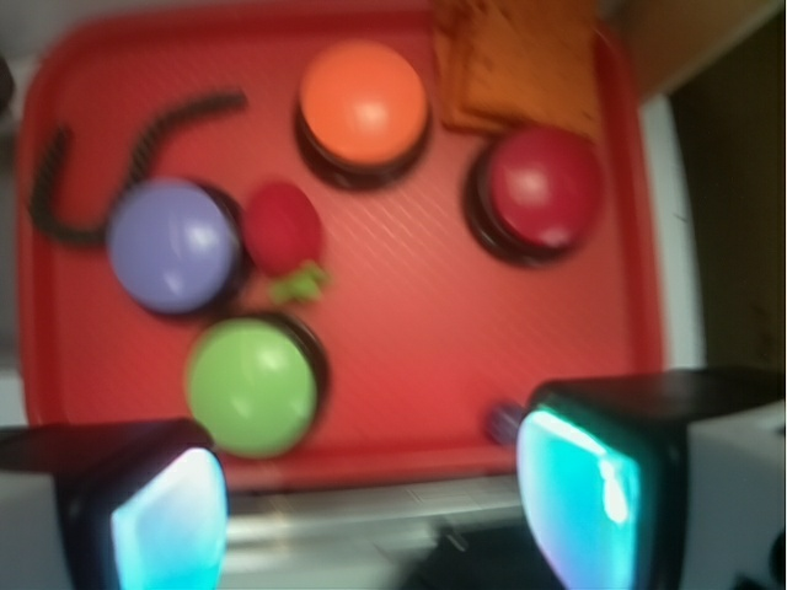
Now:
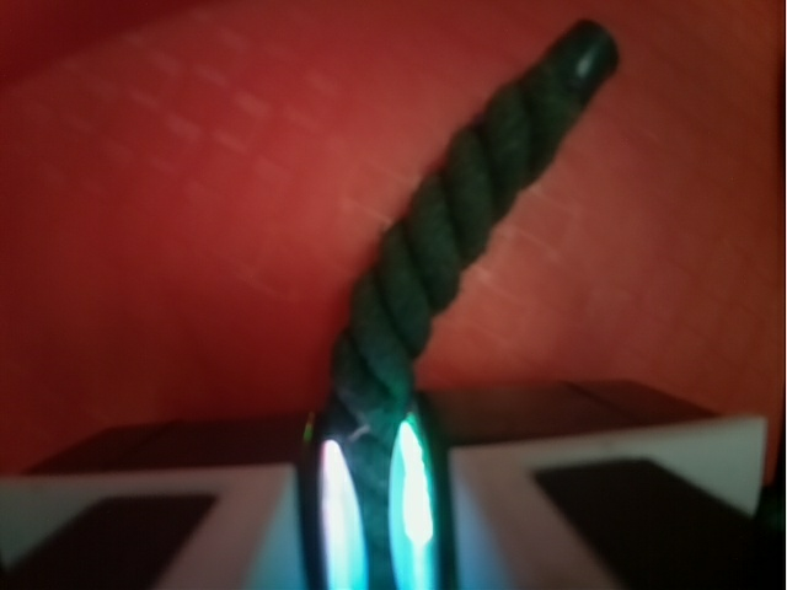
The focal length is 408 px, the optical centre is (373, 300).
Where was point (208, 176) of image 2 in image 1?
[142, 93]
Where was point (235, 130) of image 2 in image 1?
[151, 84]
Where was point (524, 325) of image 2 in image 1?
[205, 142]
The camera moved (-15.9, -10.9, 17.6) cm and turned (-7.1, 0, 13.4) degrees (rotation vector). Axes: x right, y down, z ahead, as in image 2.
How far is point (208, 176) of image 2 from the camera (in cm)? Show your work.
In image 1: (142, 93)
Lens distortion: too large to triangulate
Estimated depth ≈ 6.5 cm
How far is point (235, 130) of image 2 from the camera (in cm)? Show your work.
In image 1: (151, 84)
Lens distortion: too large to triangulate
Estimated depth ≈ 6.4 cm
